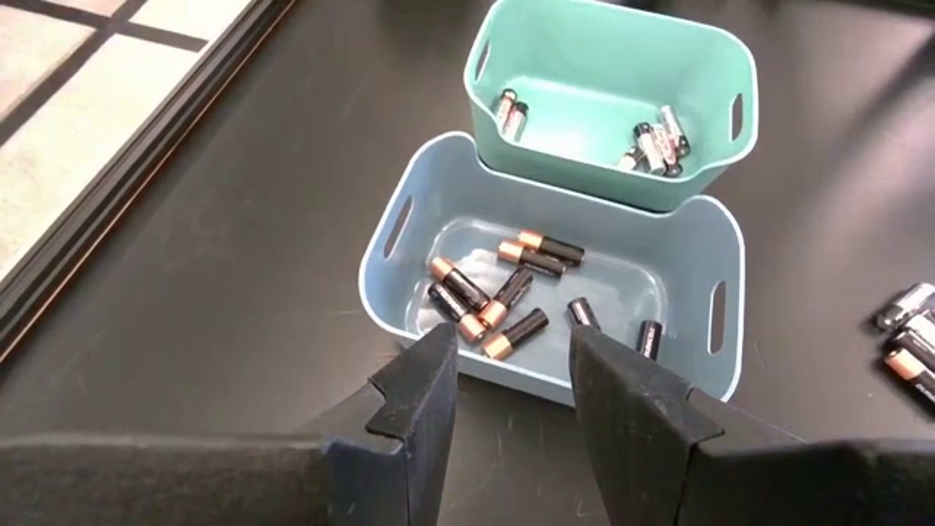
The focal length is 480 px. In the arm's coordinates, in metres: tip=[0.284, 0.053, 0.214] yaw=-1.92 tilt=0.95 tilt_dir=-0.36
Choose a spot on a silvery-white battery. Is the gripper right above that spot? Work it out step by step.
Silvery-white battery: at (910, 301)
Going straight down, the gripper lands at: (487, 493)
Gap right in the picture ≈ 0.299 m
Gap up in the picture ≈ 0.120 m
Picture right, in the arm's axes = (cos(yaw), sin(yaw)) = (cos(-1.92), sin(-1.92)) = (-0.342, -0.940)
Picture up, in the arm's axes = (-sin(yaw), cos(yaw)) = (0.940, -0.342)
Move = gap right × picture right + gap up × picture up = 0.299 × (-0.342, -0.940) + 0.120 × (0.940, -0.342) = (0.011, -0.322) m
Target = tip + move = (0.284, 0.053) + (0.011, -0.322) = (0.295, -0.269) m
Distance to move = √(0.011² + (-0.322)²) = 0.322 m
Lined up (within 0.02 m)? 0.322 ≥ 0.02, so no
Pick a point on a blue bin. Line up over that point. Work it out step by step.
Blue bin: at (663, 257)
Going straight down, the gripper lands at: (487, 493)
Gap right in the picture ≈ 0.123 m
Gap up in the picture ≈ 0.144 m
Picture right, in the arm's axes = (cos(yaw), sin(yaw)) = (cos(-1.92), sin(-1.92)) = (-0.342, -0.940)
Picture up, in the arm's axes = (-sin(yaw), cos(yaw)) = (0.940, -0.342)
Move = gap right × picture right + gap up × picture up = 0.123 × (-0.342, -0.940) + 0.144 × (0.940, -0.342) = (0.093, -0.165) m
Target = tip + move = (0.284, 0.053) + (0.093, -0.165) = (0.377, -0.112) m
Distance to move = √(0.093² + (-0.165)²) = 0.189 m
Lined up before moving (within 0.02 m)? 0.189 ≥ 0.02, so no
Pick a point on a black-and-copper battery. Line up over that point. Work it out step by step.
Black-and-copper battery: at (514, 290)
Going straight down, the gripper lands at: (487, 493)
Gap right in the picture ≈ 0.019 m
Gap up in the picture ≈ 0.122 m
Picture right, in the arm's axes = (cos(yaw), sin(yaw)) = (cos(-1.92), sin(-1.92)) = (-0.342, -0.940)
Picture up, in the arm's axes = (-sin(yaw), cos(yaw)) = (0.940, -0.342)
Move = gap right × picture right + gap up × picture up = 0.019 × (-0.342, -0.940) + 0.122 × (0.940, -0.342) = (0.108, -0.060) m
Target = tip + move = (0.284, 0.053) + (0.108, -0.060) = (0.392, -0.007) m
Distance to move = √(0.108² + (-0.060)²) = 0.124 m
Lined up before moving (within 0.02 m)? 0.124 ≥ 0.02, so no
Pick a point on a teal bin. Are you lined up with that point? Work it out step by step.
Teal bin: at (599, 60)
Going straight down, the gripper lands at: (487, 493)
Gap right in the picture ≈ 0.101 m
Gap up in the picture ≈ 0.333 m
Picture right, in the arm's axes = (cos(yaw), sin(yaw)) = (cos(-1.92), sin(-1.92)) = (-0.342, -0.940)
Picture up, in the arm's axes = (-sin(yaw), cos(yaw)) = (0.940, -0.342)
Move = gap right × picture right + gap up × picture up = 0.101 × (-0.342, -0.940) + 0.333 × (0.940, -0.342) = (0.278, -0.209) m
Target = tip + move = (0.284, 0.053) + (0.278, -0.209) = (0.562, -0.156) m
Distance to move = √(0.278² + (-0.209)²) = 0.348 m
Lined up (within 0.02 m)? 0.348 ≥ 0.02, so no
